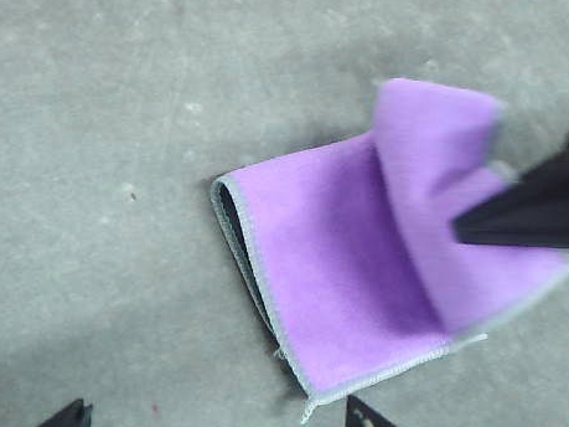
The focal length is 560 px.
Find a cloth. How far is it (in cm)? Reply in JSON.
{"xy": [350, 269], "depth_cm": 30.5}
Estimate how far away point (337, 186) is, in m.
0.317
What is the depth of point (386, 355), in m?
0.295
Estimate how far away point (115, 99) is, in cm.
32.4
